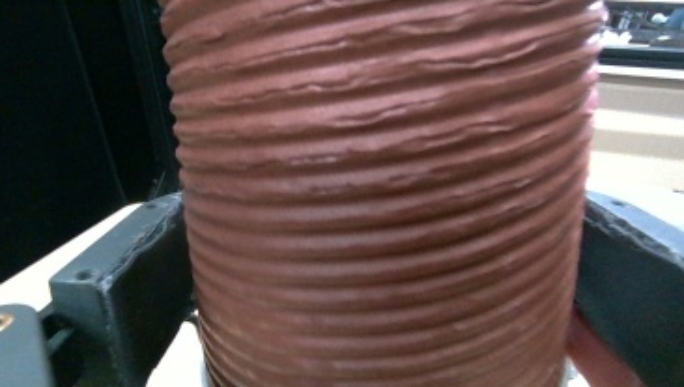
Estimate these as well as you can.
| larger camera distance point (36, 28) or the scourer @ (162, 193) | Not found |
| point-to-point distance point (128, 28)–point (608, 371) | 143.5 cm |
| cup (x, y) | (384, 195) |
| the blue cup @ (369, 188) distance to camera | Not in frame |
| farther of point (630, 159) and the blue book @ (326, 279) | Blue book not found |
